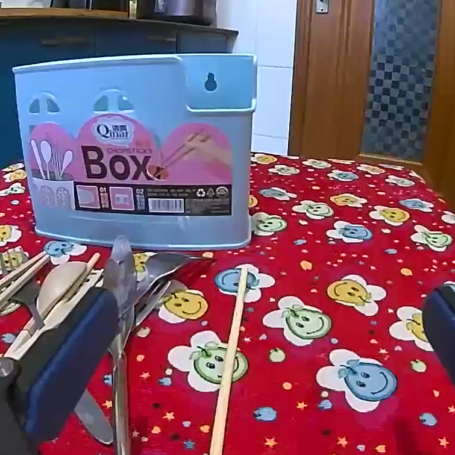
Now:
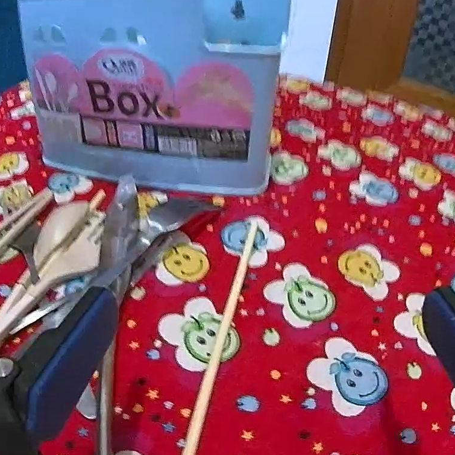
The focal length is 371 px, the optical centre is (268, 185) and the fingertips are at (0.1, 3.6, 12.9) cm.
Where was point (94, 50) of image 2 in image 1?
[88, 117]
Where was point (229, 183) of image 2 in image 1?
[215, 239]
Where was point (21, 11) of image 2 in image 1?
[17, 83]
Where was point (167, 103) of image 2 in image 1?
[155, 164]
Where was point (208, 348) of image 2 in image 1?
[218, 371]
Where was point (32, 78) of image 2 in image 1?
[27, 149]
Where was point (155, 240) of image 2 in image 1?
[154, 285]
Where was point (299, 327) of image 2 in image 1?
[302, 345]
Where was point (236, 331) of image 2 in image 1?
[243, 355]
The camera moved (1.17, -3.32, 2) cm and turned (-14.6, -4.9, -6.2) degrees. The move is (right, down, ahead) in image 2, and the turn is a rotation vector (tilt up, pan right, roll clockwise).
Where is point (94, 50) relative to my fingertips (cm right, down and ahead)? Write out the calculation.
In image 1: (88, 117)
Lens distortion: too large to triangulate
Depth ≈ 20.4 cm
Right of the camera ≈ -11.0 cm
Down from the camera ≈ -8.5 cm
Offset = (right, down, depth) - fingertips = (-11.0, -8.5, 20.4) - (0.1, 3.6, 12.9) = (-11.1, -12.1, 7.5) cm
If I closed now, would that point be between the fingertips? no
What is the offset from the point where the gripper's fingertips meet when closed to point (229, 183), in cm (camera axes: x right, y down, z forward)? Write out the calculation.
In image 1: (215, 239)
Lens distortion: small
With the camera's turn undone = (215, 239) rotated by (14.6, 4.9, 6.2) degrees = (247, 140)
Disparity in y = 140 - 183 = -43 px
Pixels from centre = 140 - 185 = -45 px
Depth = (focal length * move down - pixels from centre * move ahead) / disparity = (371 * (-3.32) - (-45) * 2) / (-43) = (-1231.72 - (-90)) / (-43) = -1141.72 / (-43) = 26.6 cm
Right of the camera = (x - centre x) * depth / focal length = (229 - 268) * 26.6 / 371 = -2.8 cm
Down from the camera = (y - centre y) * depth / focal length = (183 - 185) * 26.6 / 371 = -0.1 cm
Offset = (right, down, depth) - fingertips = (-2.8, -0.1, 26.6) - (0.1, 3.6, 12.9) = (-2.9, -3.7, 13.7) cm
If I closed now, would that point be between the fingertips? no
